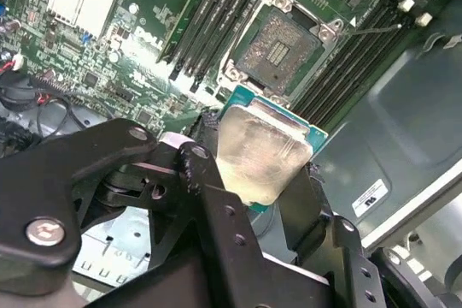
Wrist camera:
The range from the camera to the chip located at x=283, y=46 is 290 millimeters.
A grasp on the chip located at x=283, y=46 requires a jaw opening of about 47 millimeters.
